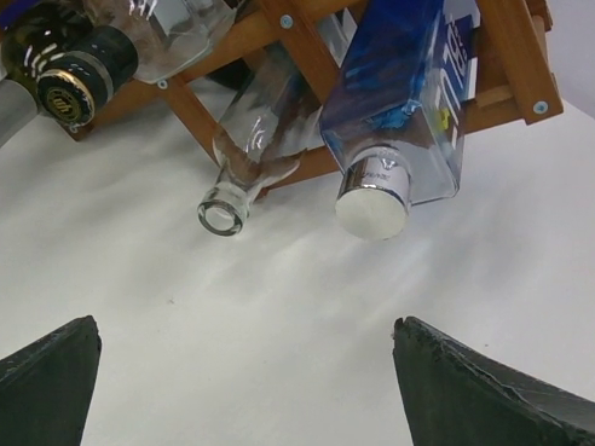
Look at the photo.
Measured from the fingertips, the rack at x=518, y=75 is 24.6cm away.
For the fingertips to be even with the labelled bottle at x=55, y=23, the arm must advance 26.6cm.
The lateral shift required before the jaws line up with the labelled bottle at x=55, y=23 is 13.0cm left.
